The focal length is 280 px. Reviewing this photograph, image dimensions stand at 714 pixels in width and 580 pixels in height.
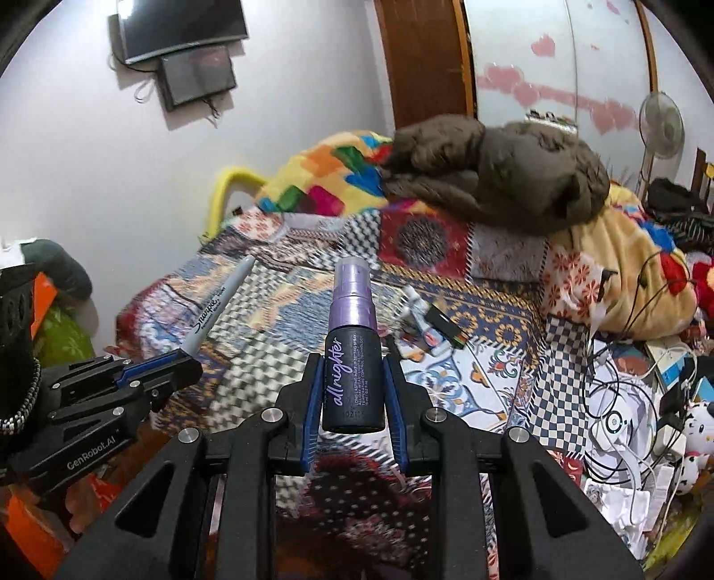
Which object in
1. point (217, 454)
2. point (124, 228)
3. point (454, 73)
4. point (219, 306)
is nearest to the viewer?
point (217, 454)

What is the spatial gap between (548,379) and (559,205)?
27.4 centimetres

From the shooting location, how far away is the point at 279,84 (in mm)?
1330

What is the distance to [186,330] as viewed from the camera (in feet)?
1.545

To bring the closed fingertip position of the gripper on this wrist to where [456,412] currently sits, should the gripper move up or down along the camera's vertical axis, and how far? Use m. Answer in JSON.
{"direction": "down", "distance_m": 0.104}

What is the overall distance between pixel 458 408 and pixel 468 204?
1.194 ft

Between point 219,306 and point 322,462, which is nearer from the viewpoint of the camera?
point 219,306

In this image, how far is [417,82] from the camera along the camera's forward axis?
2.037m

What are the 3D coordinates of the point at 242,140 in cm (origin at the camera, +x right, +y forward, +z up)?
(-59.3, 129.6, 87.1)

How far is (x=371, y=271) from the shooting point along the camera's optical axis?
0.512 meters

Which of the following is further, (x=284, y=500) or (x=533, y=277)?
(x=533, y=277)

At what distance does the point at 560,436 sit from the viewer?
273mm

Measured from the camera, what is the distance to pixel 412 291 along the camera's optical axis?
378 mm

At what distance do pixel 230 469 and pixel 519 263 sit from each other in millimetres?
536

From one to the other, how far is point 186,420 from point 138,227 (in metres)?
1.002

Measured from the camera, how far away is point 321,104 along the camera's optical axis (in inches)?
66.38

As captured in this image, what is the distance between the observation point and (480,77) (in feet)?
4.336

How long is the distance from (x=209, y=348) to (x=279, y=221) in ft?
1.662

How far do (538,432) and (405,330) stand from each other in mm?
263

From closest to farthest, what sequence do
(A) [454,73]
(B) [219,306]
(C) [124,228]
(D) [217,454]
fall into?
(D) [217,454], (B) [219,306], (C) [124,228], (A) [454,73]

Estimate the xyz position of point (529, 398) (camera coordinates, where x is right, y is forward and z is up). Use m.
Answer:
(0.266, 0.319, -0.151)

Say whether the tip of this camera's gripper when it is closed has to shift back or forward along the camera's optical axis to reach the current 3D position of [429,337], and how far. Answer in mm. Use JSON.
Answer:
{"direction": "forward", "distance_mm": 231}

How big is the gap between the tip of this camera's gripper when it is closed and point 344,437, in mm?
214

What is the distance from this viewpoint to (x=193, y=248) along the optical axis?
1.258m

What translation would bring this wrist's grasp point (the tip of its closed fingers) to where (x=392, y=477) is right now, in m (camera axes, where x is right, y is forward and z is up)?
(0.048, 0.124, -0.165)

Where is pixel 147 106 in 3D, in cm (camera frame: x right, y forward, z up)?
(-90.6, 76.5, 85.1)
